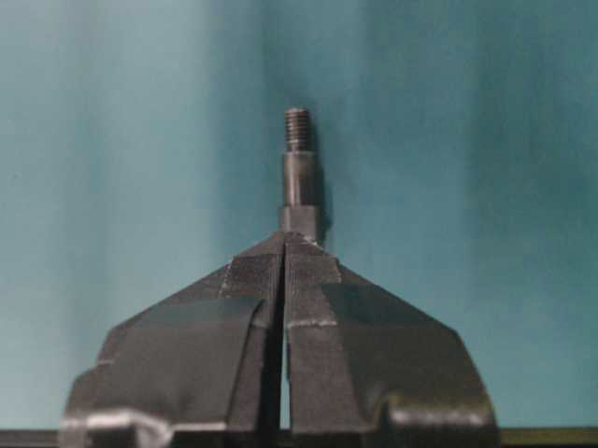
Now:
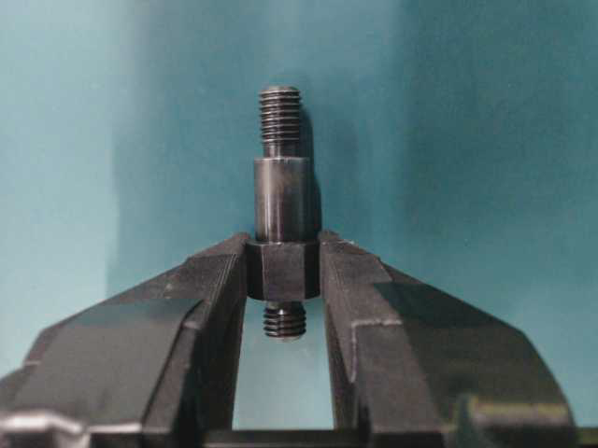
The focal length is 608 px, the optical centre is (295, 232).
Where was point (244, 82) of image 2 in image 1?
[276, 106]
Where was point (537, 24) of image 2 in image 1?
[459, 69]
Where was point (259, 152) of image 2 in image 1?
[285, 149]
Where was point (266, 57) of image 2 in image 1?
[290, 90]
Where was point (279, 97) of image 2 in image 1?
[296, 114]
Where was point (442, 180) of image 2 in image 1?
[402, 167]
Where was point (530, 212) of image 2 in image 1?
[459, 187]
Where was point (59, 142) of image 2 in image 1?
[161, 143]
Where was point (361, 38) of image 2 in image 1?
[348, 78]
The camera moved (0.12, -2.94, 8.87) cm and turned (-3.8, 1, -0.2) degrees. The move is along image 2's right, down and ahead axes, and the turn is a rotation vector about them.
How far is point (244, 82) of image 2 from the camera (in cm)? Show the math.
In image 1: (276, 106)
Lens distortion: small
Without the rotation = (276, 106) rotated by (3.8, -1, 0.2) degrees = (265, 63)
Disparity in x = 265 − 244 = 21 px
Pixels from centre = 265 − 295 = -30 px
Depth = (focal length × move right − pixels from centre × move ahead) / disparity = (608 × 0.12 − (-30) × 8.87) / 21 = (72.96 − (-266.1)) / 21 = 339.06 / 21 = 16.1 cm
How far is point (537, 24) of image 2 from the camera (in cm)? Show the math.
In image 1: (459, 69)
Lens distortion: small
Without the rotation = (459, 69) rotated by (3.8, -1, 0.2) degrees = (452, 26)
Disparity in x = 452 − 537 = -85 px
Pixels from centre = 452 − 295 = 157 px
Depth = (focal length × move right − pixels from centre × move ahead) / disparity = (608 × 0.12 − 157 × 8.87) / (-85) = (72.96 − 1392.59) / (-85) = -1319.63 / (-85) = 15.5 cm
